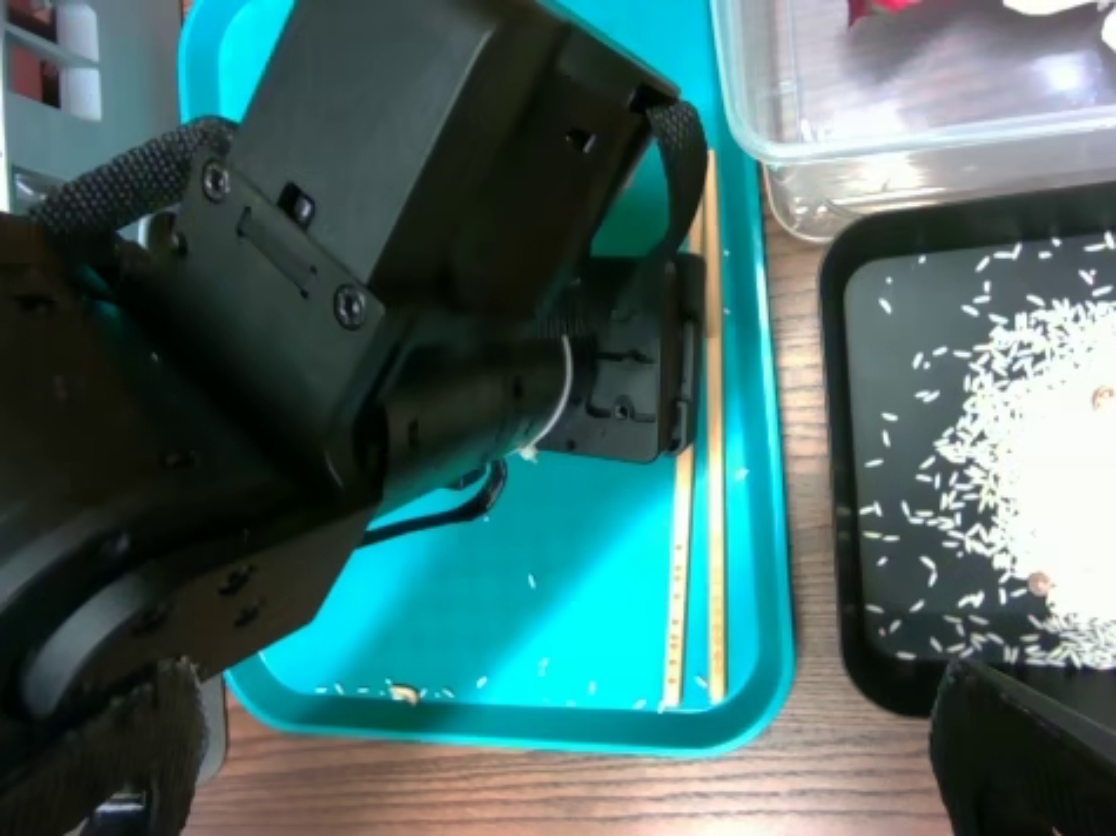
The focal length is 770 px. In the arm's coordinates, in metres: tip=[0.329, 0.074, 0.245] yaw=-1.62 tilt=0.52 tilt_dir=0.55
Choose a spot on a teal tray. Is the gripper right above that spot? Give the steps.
Teal tray: pixel (532, 661)
Spot straight below the gripper: (743, 496)
Gap right in the picture ≈ -0.099 m
Gap up in the picture ≈ -0.082 m
Picture right, in the arm's axes = (cos(yaw), sin(yaw)) = (cos(-1.62), sin(-1.62)) = (-0.049, -0.999)
Picture up, in the arm's axes = (-sin(yaw), cos(yaw)) = (0.999, -0.049)
Move = gap right × picture right + gap up × picture up = -0.099 × (-0.049, -0.999) + (-0.082) × (0.999, -0.049) = (-0.077, 0.103) m
Target = tip + move = (0.329, 0.074) + (-0.077, 0.103) = (0.252, 0.177) m
Distance to move = √((-0.077)² + 0.103²) = 0.129 m
Lined up (within 0.02 m)? 0.129 ≥ 0.02, so no
